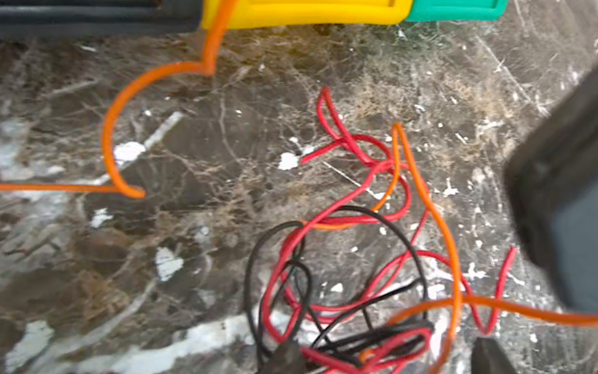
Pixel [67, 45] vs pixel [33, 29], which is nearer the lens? Pixel [33, 29] sits closer.
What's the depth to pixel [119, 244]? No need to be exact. I'd estimate 16 cm.
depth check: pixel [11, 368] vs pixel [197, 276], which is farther My answer is pixel [197, 276].
